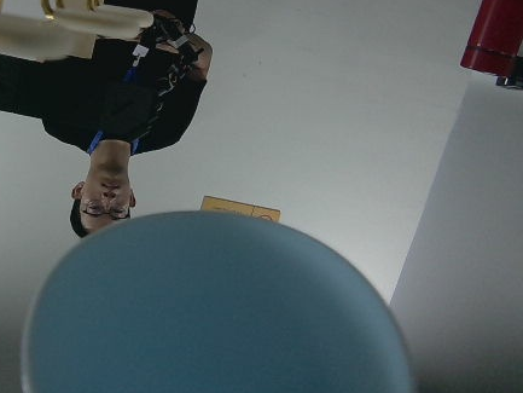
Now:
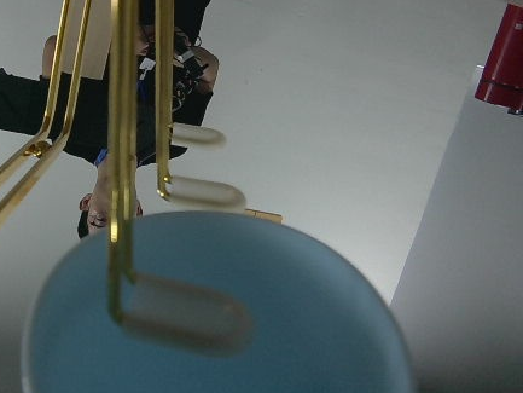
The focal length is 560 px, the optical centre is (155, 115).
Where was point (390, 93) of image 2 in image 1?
[390, 89]
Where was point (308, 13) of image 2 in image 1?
[307, 7]
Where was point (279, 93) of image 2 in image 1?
[278, 87]
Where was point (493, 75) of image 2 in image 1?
[479, 41]
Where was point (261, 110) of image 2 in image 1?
[259, 104]
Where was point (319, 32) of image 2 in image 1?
[318, 26]
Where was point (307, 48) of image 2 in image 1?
[306, 43]
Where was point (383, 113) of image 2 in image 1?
[383, 108]
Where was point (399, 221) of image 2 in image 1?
[398, 218]
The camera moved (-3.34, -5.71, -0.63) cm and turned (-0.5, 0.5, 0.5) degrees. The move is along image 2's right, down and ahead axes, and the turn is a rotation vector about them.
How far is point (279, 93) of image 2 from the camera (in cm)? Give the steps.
Same point in image 1: (278, 87)
Lens distortion: small
Without the rotation = (278, 87) rotated by (0.5, -0.5, -0.5) degrees = (273, 81)
Parallax in y = 81 - 93 = -12 px
Pixels from centre = 81 - 115 = -34 px
Depth = (focal length · move down - pixels from centre · move ahead) / parallax = (560 · (-5.71) - (-34) · (-0.63)) / (-12) = (-3197.6 - 21.42) / (-12) = -3219.02 / (-12) = 268.3 cm
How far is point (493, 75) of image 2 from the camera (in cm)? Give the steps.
Same point in image 1: (479, 41)
Lens distortion: small
Without the rotation = (479, 41) rotated by (0.5, -0.5, -0.5) degrees = (472, 34)
Parallax in y = 34 - 75 = -41 px
Pixels from centre = 34 - 115 = -81 px
Depth = (focal length · move down - pixels from centre · move ahead) / parallax = (560 · (-5.71) - (-81) · (-0.63)) / (-41) = (-3197.6 - 51.03) / (-41) = -3248.63 / (-41) = 79.2 cm
